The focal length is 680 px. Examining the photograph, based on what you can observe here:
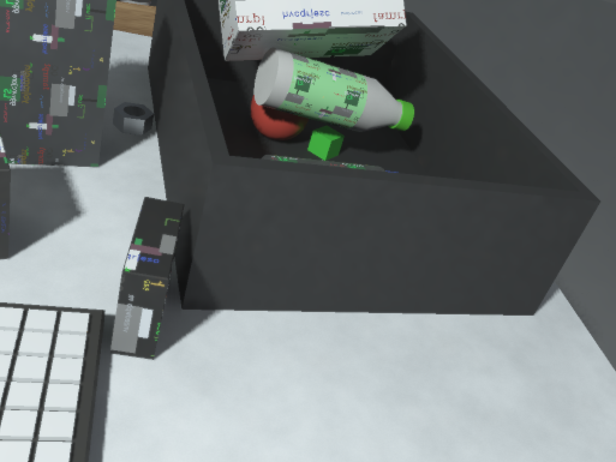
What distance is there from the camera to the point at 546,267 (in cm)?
54.7

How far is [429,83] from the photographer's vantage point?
2.457 ft

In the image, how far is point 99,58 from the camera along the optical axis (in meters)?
0.53

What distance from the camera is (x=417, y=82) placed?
77.5cm

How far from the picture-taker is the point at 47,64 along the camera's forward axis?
0.52 meters

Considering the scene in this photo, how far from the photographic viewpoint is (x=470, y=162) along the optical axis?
2.180 ft

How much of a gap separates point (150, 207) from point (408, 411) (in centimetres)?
21.8

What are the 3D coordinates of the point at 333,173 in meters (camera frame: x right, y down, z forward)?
(0.017, -0.038, 0.442)

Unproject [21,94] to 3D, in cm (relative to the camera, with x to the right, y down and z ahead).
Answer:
(-22.2, -10.6, 53.1)

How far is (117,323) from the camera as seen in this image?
41.6cm

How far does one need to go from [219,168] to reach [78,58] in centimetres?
19.2

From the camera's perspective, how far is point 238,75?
0.80 meters
